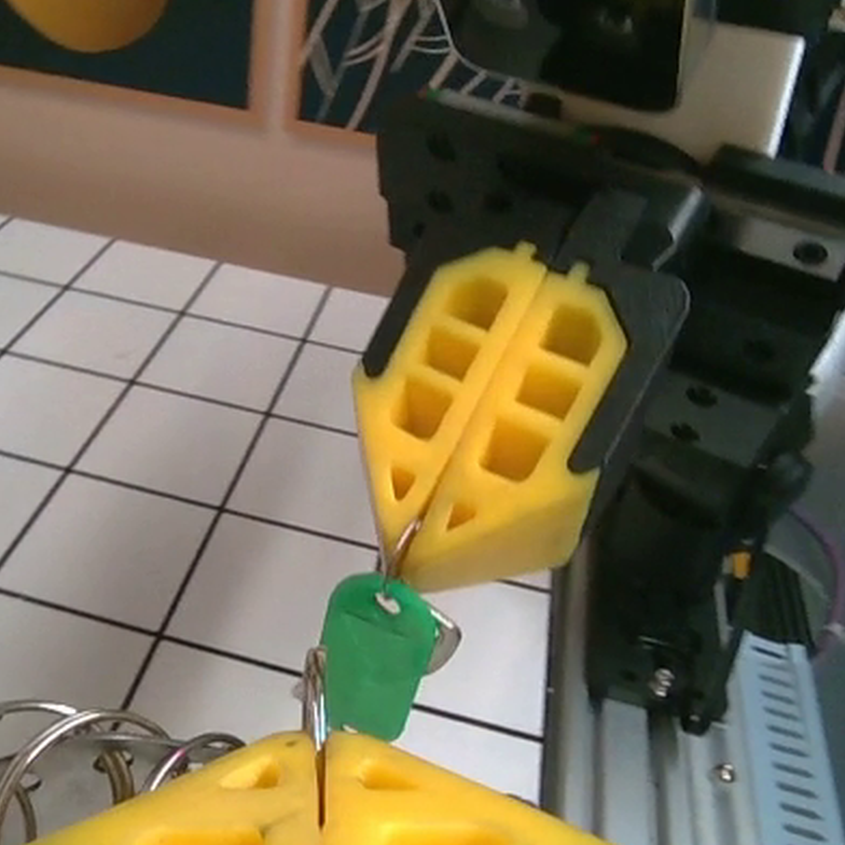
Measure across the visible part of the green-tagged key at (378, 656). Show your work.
True span ~ 2.1 cm
Edges: (321, 643), (426, 667)
Apparent span = sqrt((426 - 321)**2 + (667 - 643)**2) = 108 px
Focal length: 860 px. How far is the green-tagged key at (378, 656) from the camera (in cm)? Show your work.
Depth = focal length * true span / apparent span = 860 * 2.1 / 108 = 16.7 cm
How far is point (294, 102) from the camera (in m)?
0.714
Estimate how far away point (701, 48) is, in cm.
14.1
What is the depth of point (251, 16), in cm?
68.2
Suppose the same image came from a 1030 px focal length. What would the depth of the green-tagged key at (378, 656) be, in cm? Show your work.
Depth = focal length * true span / apparent span = 1030 * 2.1 / 108 = 20.0 cm
